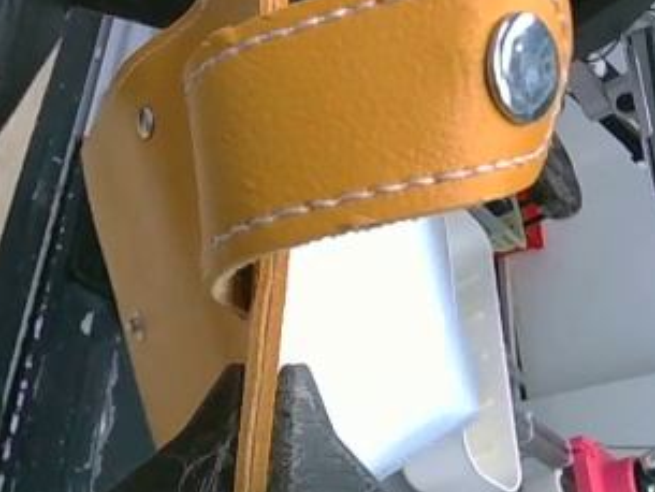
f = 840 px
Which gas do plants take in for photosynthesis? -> Carbon dioxide
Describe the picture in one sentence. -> A close-up from a gripper shows its dark jaws holding the edge of a tan leather item with a stitched strap and metal snap, with a bright white area and some equipment behind it.
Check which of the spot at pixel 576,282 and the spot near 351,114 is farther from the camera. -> The spot at pixel 576,282 is the more distant one.
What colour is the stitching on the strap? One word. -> White
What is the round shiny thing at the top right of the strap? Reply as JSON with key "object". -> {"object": "metal snap button"}
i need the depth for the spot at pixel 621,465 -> 1.09 m.
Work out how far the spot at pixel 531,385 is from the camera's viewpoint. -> 2.92 m.
